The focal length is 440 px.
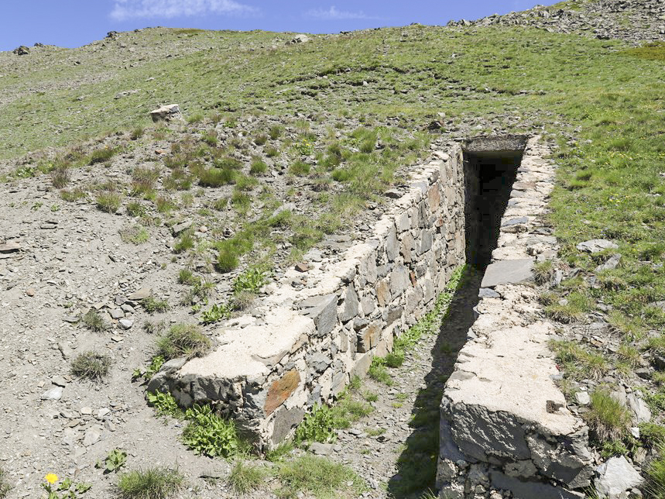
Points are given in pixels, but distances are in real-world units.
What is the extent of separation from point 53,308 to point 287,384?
4548 millimetres

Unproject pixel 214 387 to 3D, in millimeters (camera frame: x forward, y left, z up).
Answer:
(6209, 1700, -1967)

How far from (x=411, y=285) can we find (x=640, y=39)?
90.2 ft

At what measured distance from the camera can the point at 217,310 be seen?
7861 mm

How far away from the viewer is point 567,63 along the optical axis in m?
24.3

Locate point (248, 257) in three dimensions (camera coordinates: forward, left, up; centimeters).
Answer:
(935, 181, -17)

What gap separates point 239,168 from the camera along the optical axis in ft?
42.3

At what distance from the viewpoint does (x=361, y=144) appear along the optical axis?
14667 millimetres

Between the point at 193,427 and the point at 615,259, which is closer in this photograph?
the point at 193,427

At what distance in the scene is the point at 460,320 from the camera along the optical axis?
39.0 ft

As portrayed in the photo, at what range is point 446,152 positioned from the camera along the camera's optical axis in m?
14.7

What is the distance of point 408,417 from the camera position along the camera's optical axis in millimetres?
7697

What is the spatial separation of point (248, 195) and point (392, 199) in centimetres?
384

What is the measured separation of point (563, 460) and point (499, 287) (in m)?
3.54

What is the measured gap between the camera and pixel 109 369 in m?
6.98

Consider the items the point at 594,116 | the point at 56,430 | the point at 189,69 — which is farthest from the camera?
the point at 189,69

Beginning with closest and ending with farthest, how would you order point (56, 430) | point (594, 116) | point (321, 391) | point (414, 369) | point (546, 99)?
point (56, 430)
point (321, 391)
point (414, 369)
point (594, 116)
point (546, 99)

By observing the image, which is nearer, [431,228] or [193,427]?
[193,427]

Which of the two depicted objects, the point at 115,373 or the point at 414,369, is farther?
the point at 414,369

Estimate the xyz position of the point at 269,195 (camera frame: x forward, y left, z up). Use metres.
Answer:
(11.79, 1.71, 1.46)

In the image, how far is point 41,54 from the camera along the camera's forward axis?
148ft

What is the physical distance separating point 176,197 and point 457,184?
30.7 ft

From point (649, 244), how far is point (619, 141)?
21.3ft
